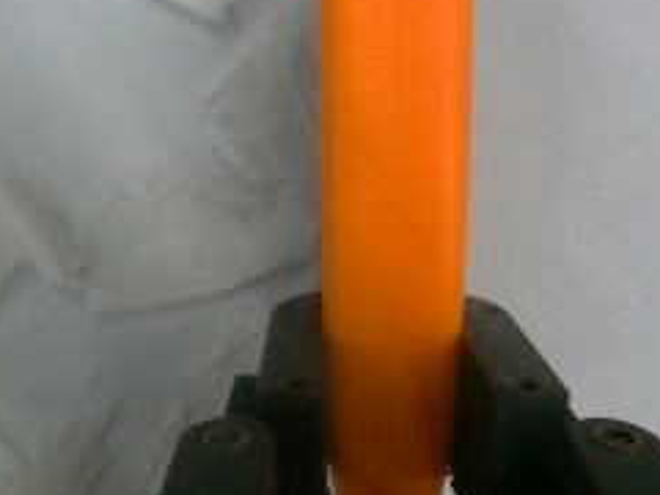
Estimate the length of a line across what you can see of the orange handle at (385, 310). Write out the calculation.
Physical size ≈ 2.0 cm
Edge pixels: (325, 310), (460, 310)
Apparent size = 460 - 325 = 135 px
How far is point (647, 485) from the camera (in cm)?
6.3
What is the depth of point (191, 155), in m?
0.146
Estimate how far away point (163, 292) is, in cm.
14.7
